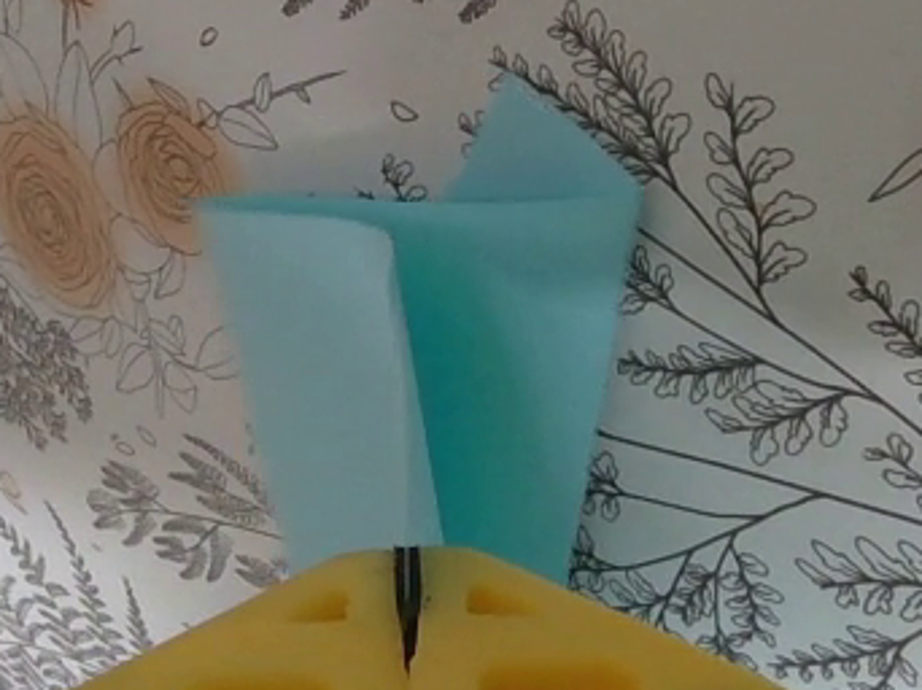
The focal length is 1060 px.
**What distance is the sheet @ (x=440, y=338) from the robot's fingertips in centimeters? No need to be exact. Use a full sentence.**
The Euclidean distance from the gripper fingertips to the sheet @ (x=440, y=338) is 5cm.

